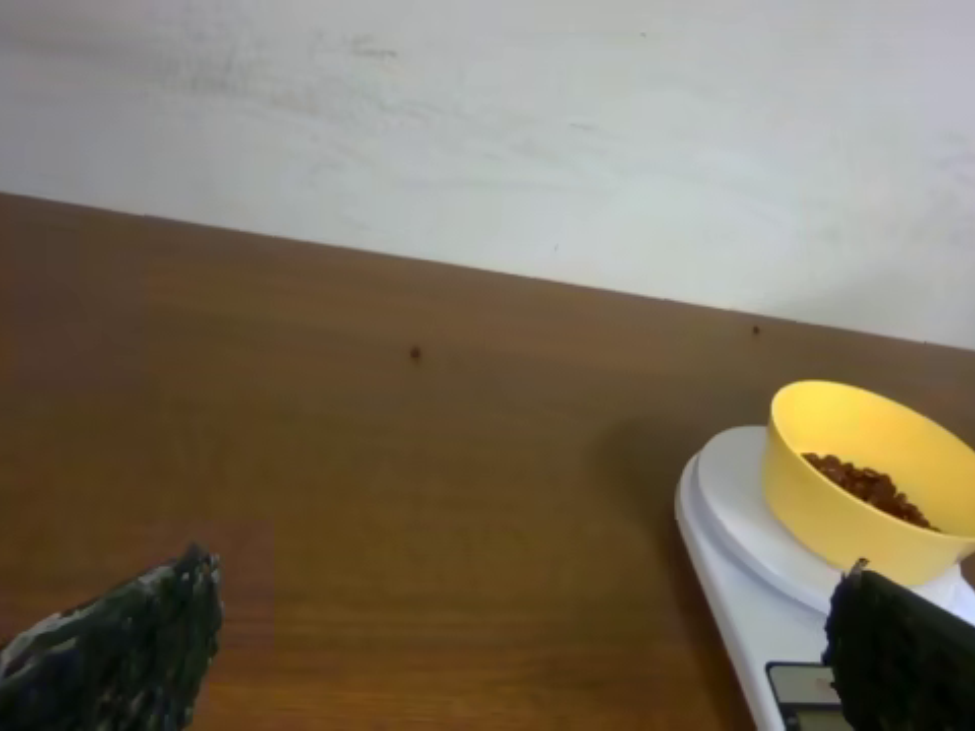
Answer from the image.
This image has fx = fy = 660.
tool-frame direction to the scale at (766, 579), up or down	down
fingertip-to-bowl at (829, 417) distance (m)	0.335
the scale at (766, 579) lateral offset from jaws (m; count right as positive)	0.111
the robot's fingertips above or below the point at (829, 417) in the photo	below
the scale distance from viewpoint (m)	0.312
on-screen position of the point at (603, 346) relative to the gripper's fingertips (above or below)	above
